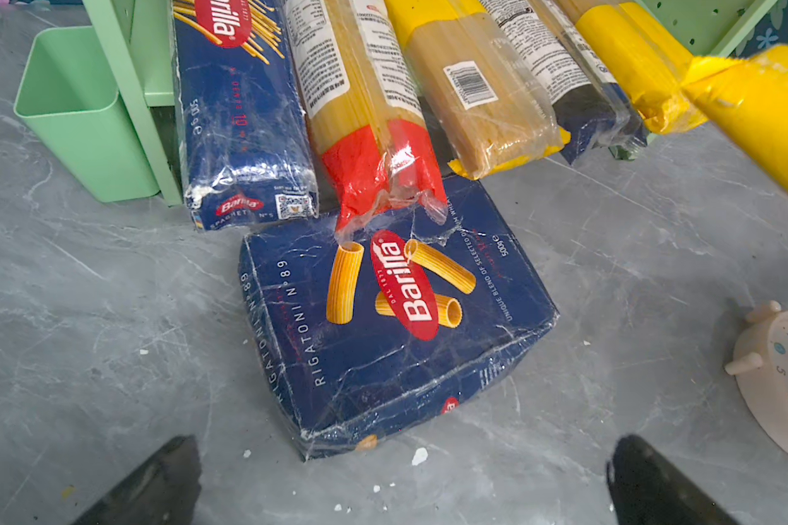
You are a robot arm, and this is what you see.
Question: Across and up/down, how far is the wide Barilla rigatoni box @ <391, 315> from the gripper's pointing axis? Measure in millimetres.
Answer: Move 9 millimetres to the left and 99 millimetres down.

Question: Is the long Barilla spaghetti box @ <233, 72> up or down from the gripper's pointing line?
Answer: Move the gripper up.

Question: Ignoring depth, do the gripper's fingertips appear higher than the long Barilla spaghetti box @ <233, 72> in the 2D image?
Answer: No.

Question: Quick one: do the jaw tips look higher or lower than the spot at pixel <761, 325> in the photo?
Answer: In the photo, the jaw tips appear lower than the spot at pixel <761, 325>.

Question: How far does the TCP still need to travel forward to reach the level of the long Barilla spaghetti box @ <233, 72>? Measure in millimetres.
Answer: 187 millimetres ahead.

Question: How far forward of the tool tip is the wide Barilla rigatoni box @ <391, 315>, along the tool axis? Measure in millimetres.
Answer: The wide Barilla rigatoni box @ <391, 315>: 172 millimetres.

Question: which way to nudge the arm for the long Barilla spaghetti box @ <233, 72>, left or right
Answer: Hmm, left.

